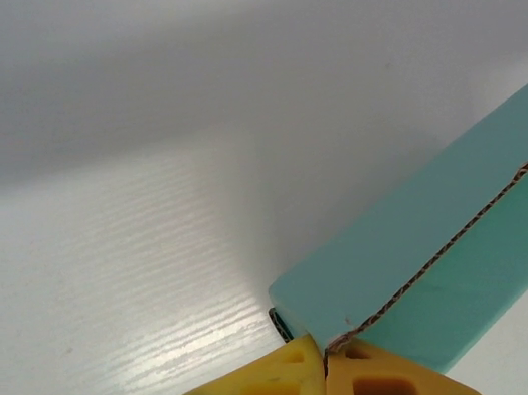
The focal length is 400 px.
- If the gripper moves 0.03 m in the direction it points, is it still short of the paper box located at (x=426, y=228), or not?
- no
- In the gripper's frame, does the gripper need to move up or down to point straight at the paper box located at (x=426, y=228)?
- You'd move up.
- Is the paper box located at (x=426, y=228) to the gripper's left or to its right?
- Pretty sure it's right.
